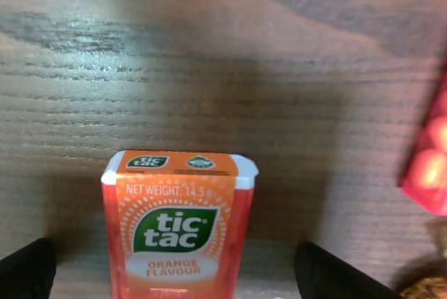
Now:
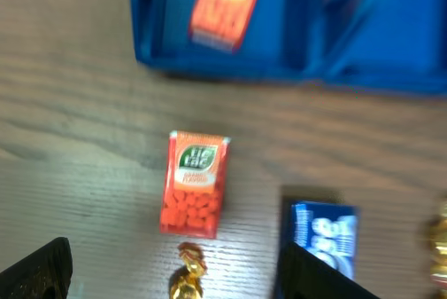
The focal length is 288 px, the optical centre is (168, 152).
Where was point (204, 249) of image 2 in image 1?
out of view
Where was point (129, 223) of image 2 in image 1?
[334, 183]
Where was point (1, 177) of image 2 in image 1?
[36, 107]
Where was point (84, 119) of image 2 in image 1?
out of view
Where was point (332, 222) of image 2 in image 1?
out of view
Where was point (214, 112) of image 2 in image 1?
out of view
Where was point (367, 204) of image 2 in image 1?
out of view
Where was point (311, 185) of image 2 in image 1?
out of view
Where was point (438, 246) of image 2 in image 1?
out of view
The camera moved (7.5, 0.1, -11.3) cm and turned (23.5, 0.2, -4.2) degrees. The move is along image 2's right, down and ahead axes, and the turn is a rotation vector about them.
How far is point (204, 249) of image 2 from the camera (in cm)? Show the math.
Match in image 1: out of view, so can't triangulate
Estimated depth ≈ 18.8 cm
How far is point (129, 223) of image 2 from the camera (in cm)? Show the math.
Match in image 1: (334, 183)
Lens distortion: small
With the camera's turn undone = (334, 183) rotated by (-23.5, -0.2, 4.2) degrees = (350, 331)
Shift in x = 350 - 129 = 221 px
Pixels from centre = 350 - 168 = 182 px
Depth = (focal length · move right - pixels from centre · move ahead) / shift = (288 · 7.5 - 182 · (-11.3)) / 221 = (2160 - (-2056.6)) / 221 = 4216.6 / 221 = 19.1 cm
